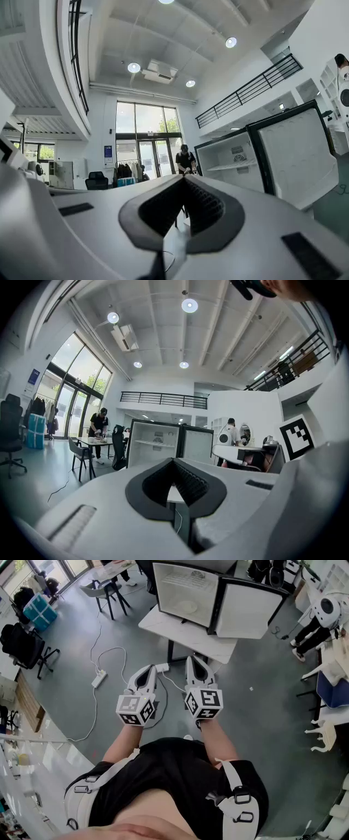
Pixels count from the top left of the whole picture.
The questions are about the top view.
Input: The spot at pixel (262, 115): less than 9 metres from camera? Reply YES or NO.
Output: YES
Input: How far off is the fridge at (236, 157) from whoever took this picture (metres)?
Output: 0.66
Input: Along the viewing direction, how far away is the spot at pixel (228, 113) (metres)?
Output: 4.51
Input: How far off is the spot at pixel (162, 115) from whoever took this picture (metres)?
Output: 5.31
Input: What's the distance from my viewpoint to the spot at pixel (174, 33) (metres)?
Output: 2.80
Input: How far would I have to move to get from the spot at pixel (258, 83) to the spot at pixel (220, 133) in a straight line (metres)?
Output: 3.33
Input: Give the depth of the spot at pixel (258, 83) relative to the camera. Use metres.
Output: 3.12
